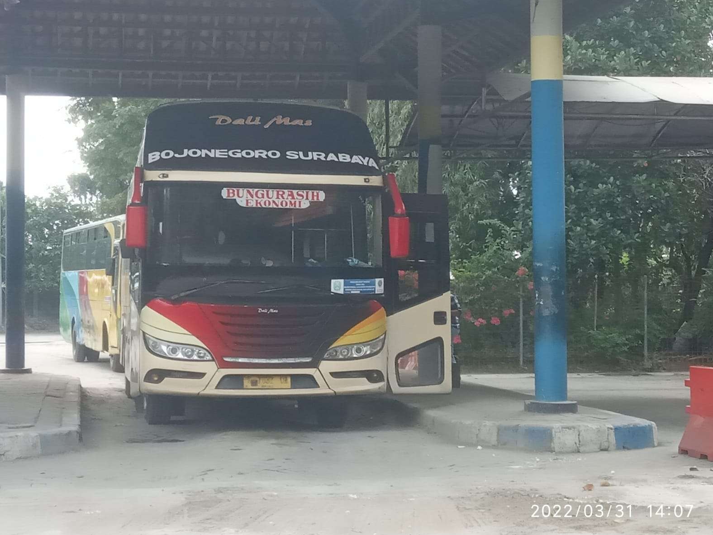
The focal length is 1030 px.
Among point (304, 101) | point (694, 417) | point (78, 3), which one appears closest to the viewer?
point (694, 417)

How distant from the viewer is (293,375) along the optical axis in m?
10.8

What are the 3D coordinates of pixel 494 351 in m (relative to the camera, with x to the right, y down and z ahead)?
(3.09, 1.89, 23.13)

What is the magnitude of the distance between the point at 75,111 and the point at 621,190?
21.7 m

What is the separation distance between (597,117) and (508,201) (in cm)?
888

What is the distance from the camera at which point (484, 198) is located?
2663cm

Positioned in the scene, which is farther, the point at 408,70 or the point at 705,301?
the point at 705,301

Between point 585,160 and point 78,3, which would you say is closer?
point 78,3

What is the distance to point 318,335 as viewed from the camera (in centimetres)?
1081

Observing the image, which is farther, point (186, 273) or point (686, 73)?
point (686, 73)

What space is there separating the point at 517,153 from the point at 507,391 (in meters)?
8.43

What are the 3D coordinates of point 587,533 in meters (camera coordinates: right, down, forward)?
(1.45, 1.67, 6.48)

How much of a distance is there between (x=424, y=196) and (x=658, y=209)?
42.8ft

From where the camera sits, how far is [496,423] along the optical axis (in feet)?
34.6

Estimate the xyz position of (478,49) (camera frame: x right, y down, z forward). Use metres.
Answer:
(2.11, -3.78, 17.90)

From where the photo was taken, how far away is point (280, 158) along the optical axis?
37.1 feet

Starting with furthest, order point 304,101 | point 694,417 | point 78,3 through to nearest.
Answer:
point 304,101
point 78,3
point 694,417

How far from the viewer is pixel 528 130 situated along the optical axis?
20697mm

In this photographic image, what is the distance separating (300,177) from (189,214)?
4.11ft

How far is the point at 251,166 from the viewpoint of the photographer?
36.5ft

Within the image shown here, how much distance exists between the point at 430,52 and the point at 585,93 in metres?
3.20

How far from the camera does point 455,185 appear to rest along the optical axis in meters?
27.2

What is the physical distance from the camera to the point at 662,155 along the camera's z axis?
21.5 meters
